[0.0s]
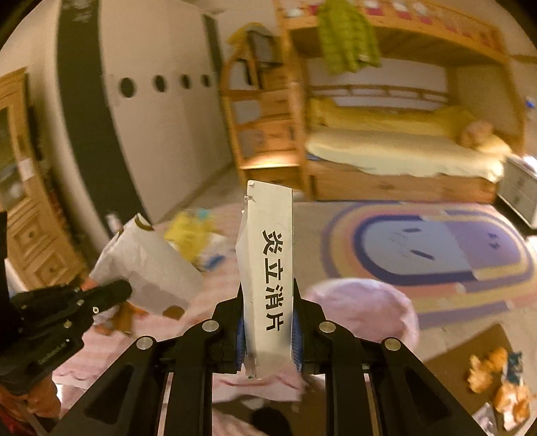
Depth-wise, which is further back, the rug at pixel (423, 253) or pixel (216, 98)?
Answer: pixel (216, 98)
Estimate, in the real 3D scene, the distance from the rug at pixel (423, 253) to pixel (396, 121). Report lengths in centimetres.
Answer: 162.6 cm
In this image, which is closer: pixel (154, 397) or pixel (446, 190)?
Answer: pixel (154, 397)
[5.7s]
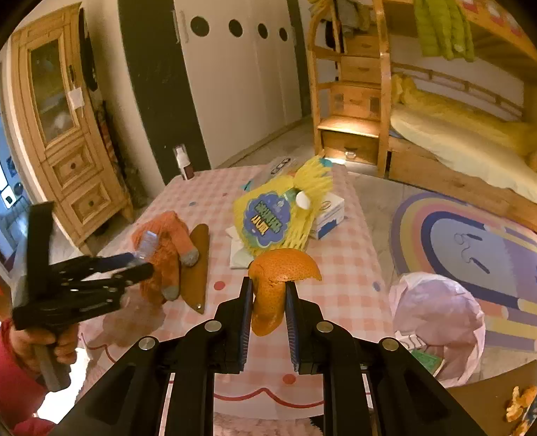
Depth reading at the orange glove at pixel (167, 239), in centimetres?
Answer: 28.9 cm
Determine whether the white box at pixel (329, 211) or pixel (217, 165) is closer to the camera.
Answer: the white box at pixel (329, 211)
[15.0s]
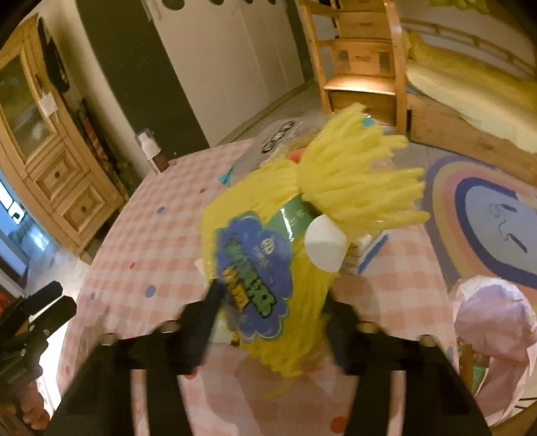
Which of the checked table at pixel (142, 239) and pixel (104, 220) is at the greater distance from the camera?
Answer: pixel (104, 220)
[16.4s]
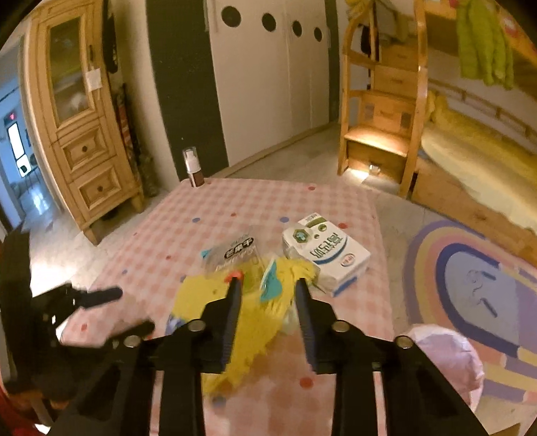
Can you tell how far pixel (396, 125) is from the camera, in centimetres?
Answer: 121.7 cm
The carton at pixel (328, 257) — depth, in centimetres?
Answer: 25.5 cm
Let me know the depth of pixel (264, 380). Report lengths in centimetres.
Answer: 16.9 cm
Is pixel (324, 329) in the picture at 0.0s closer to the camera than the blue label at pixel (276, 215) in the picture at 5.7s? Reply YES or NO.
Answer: YES
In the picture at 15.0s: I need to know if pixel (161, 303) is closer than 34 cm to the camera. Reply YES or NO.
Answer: YES
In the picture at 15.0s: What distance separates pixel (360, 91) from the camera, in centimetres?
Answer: 99.8 cm
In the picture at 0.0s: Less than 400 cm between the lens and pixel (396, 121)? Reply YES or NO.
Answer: YES
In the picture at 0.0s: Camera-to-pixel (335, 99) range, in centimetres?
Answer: 222.7 cm
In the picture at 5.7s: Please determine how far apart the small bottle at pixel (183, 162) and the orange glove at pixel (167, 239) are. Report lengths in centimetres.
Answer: 28.6 cm
